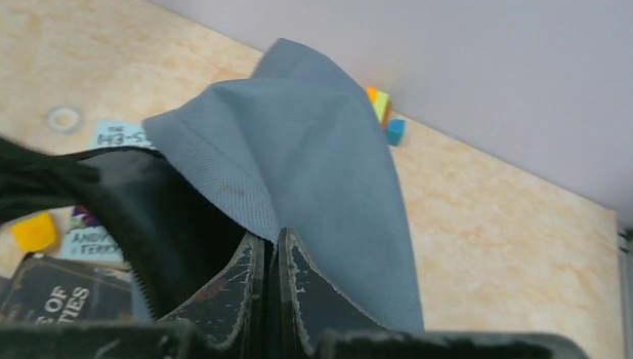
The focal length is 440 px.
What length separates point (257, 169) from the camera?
0.528 ft

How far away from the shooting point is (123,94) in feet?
2.137

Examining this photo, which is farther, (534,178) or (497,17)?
(534,178)

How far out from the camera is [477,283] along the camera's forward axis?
2.038 feet

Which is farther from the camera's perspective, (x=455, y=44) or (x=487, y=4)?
(x=455, y=44)

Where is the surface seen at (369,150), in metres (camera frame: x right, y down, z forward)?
(0.022, -0.012, 0.190)

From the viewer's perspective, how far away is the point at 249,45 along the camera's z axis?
778 mm

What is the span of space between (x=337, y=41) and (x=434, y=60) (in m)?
0.155

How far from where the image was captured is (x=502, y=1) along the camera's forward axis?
585 mm

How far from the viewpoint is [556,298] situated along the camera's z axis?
2.101 feet

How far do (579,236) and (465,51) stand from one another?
0.340m

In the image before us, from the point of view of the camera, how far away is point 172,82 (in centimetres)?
68.9

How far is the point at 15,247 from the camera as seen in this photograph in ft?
1.610

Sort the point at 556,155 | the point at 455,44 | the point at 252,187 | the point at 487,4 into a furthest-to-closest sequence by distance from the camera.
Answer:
1. the point at 556,155
2. the point at 455,44
3. the point at 487,4
4. the point at 252,187

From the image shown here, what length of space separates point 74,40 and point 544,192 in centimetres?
80.9

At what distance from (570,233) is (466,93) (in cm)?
27.0

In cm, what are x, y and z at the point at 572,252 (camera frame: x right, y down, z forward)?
(38.5, 11.1, 69.5)

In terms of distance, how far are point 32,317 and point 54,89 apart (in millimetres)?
354

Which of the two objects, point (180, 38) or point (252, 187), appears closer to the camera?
point (252, 187)

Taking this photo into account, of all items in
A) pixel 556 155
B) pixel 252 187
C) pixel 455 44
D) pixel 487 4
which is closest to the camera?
pixel 252 187

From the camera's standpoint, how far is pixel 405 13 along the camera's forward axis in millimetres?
641

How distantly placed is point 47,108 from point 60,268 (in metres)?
0.275

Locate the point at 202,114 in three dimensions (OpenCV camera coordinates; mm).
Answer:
(-45, -25, 169)
